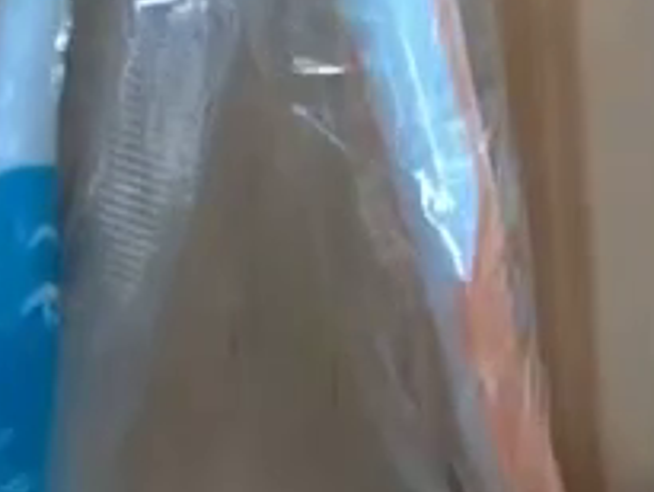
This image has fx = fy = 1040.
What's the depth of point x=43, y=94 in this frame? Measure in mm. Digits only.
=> 101
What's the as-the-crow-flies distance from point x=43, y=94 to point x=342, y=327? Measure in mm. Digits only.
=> 34
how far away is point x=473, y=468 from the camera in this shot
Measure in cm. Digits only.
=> 10.0
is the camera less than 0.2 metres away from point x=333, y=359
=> yes
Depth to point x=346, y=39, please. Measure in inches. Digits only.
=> 3.8
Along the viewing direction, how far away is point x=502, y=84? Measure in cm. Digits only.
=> 9.6
